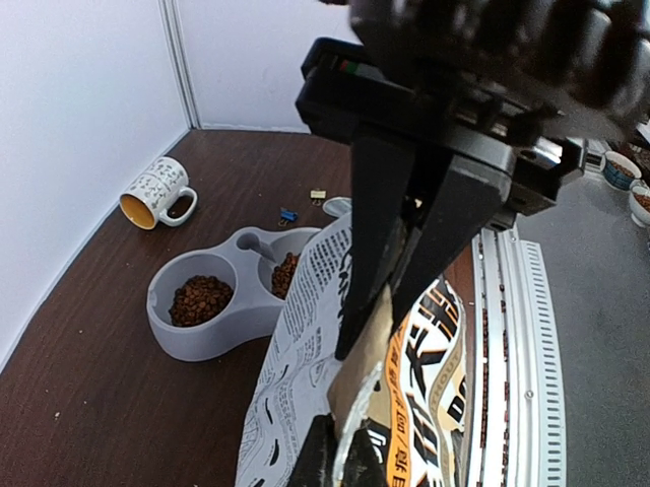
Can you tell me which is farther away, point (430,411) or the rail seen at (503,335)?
The rail seen at (503,335).
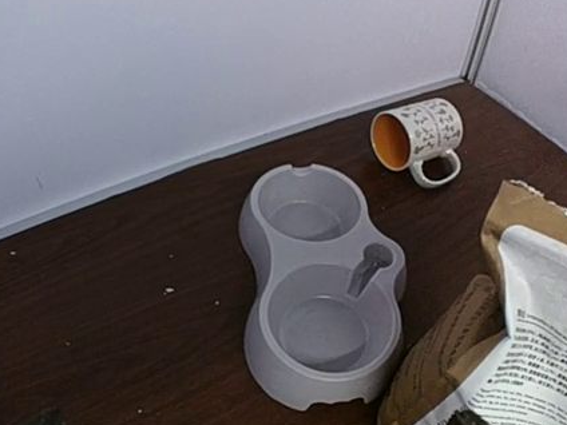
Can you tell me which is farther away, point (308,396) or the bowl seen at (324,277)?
The bowl seen at (324,277).
